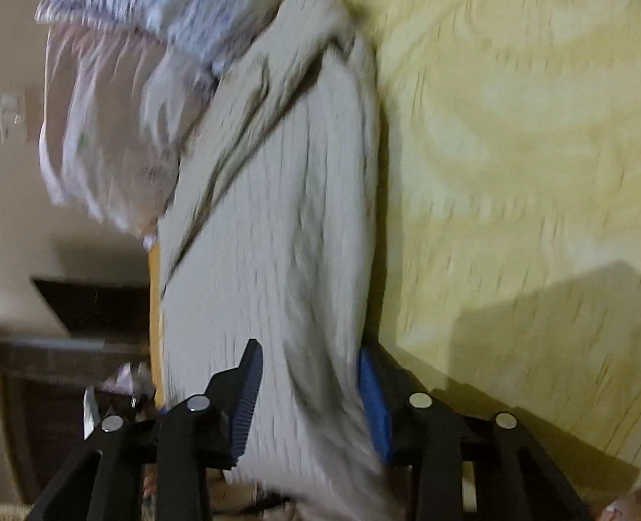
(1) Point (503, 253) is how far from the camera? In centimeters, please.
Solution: roughly 9.1 cm
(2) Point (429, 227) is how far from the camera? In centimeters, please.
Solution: roughly 11.6 cm
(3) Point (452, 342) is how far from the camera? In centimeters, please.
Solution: roughly 10.5 cm
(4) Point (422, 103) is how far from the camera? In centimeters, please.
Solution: roughly 11.8 cm
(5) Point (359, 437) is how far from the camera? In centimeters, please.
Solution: roughly 12.6 cm
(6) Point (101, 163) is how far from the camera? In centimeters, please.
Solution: roughly 39.9 cm
